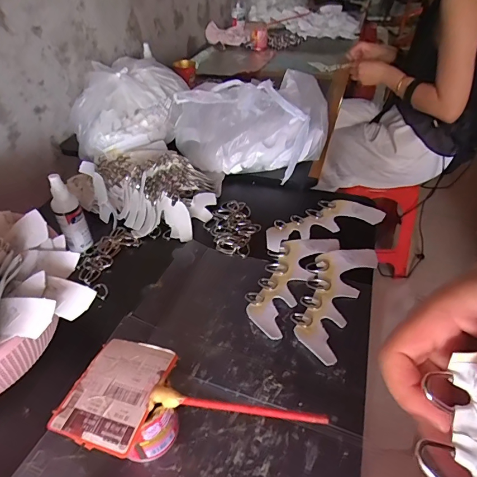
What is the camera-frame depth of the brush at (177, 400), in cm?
30.7
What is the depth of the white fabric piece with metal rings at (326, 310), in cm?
51.2
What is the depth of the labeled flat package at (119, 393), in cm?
34.8
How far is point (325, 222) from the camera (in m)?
0.623
